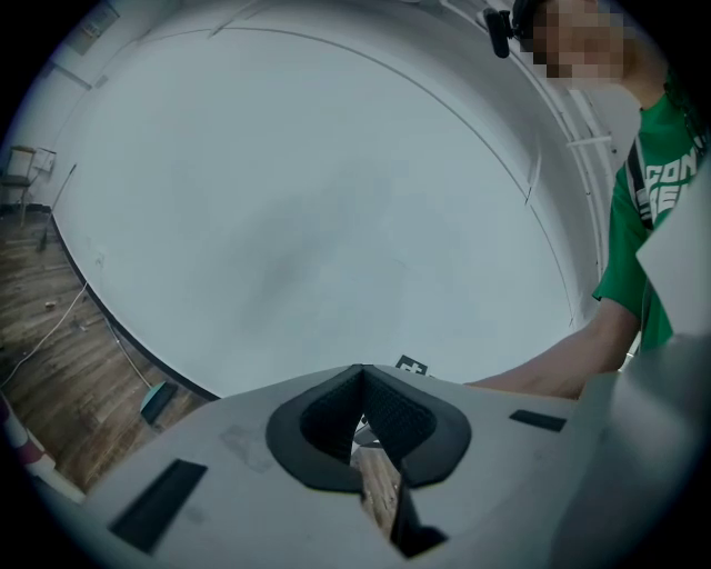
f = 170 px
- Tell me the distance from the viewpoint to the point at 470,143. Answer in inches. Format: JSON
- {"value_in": 26.6}
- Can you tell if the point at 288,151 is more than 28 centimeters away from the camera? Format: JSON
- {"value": true}
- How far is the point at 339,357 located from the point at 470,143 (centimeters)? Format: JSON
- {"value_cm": 134.9}
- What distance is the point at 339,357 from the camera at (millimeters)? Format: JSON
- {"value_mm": 739}
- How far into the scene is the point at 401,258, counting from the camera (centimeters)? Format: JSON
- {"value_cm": 71.6}
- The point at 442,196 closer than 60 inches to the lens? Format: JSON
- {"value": true}
